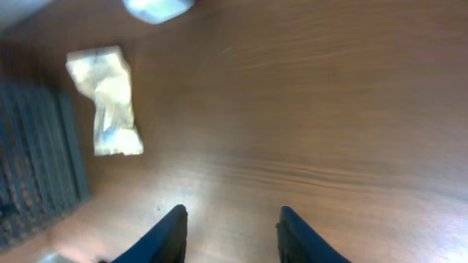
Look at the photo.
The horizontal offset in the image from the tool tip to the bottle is 13 cm left.
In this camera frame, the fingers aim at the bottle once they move up.
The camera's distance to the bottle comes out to 39 cm.
